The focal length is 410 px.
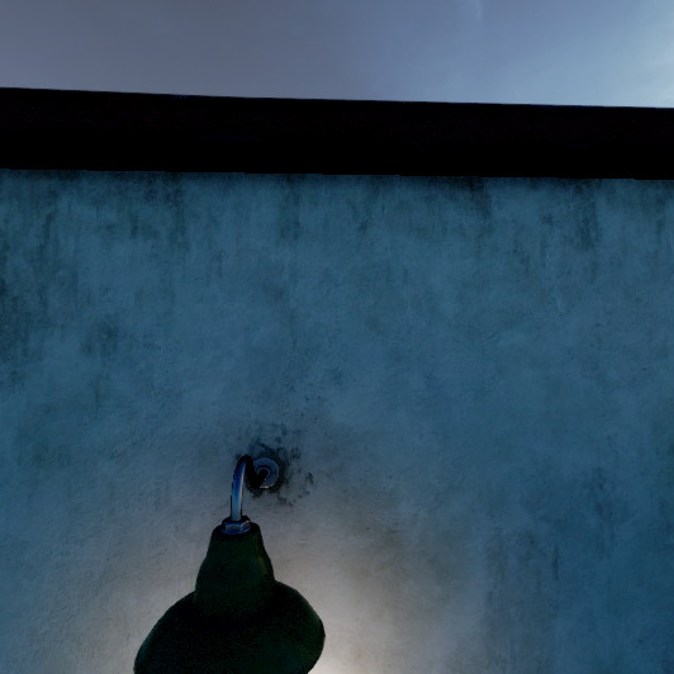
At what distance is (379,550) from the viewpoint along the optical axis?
1.55 m

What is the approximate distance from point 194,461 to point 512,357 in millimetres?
1325

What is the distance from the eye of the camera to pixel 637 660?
155 cm

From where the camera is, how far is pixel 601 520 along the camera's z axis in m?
1.59

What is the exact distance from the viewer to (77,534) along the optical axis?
5.00 ft

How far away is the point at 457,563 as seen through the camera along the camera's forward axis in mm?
1559

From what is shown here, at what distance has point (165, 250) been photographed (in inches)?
64.1

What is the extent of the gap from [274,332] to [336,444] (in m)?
0.50

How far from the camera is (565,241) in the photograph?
5.53 feet

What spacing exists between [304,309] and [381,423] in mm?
548

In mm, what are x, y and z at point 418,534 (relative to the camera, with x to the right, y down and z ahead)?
(320, 770, 1565)

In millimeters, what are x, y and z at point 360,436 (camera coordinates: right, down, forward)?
(93, 393, 1590)

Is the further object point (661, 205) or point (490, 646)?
point (661, 205)

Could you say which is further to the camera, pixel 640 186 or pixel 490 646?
pixel 640 186

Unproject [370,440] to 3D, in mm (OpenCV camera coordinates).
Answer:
(133, 408, 1590)

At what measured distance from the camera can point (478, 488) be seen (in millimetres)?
1587

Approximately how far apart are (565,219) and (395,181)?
2.40 ft

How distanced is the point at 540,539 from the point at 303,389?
3.63 ft

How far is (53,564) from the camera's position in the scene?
1513mm

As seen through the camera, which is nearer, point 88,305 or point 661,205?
point 88,305

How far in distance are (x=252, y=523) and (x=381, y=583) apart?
0.75 metres
